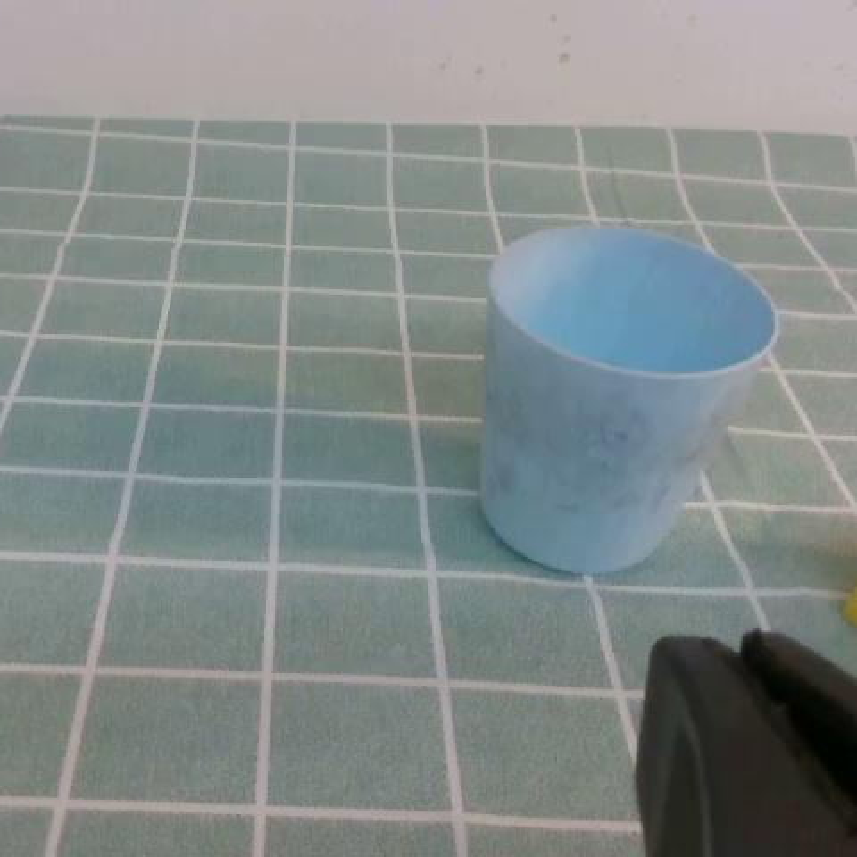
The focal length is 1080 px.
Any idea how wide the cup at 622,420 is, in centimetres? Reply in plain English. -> In reality, the cup at 622,420 is 6.9 cm wide.
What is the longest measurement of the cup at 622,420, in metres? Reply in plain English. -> The span of the cup at 622,420 along its longest direction is 0.106 m.
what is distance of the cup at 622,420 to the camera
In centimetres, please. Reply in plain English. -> From the lens, the cup at 622,420 is about 29.6 cm away.
